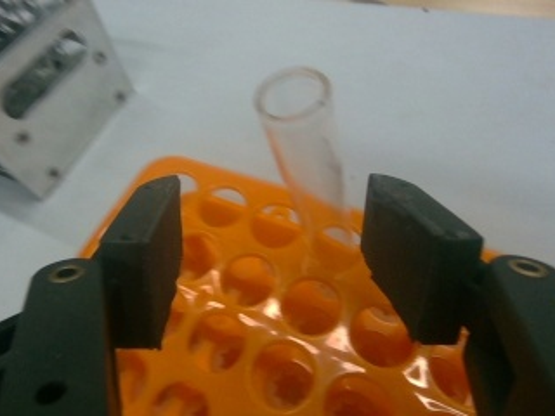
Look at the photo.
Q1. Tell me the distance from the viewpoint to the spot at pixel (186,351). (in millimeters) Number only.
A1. 114

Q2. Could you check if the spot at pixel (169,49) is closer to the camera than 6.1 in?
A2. No

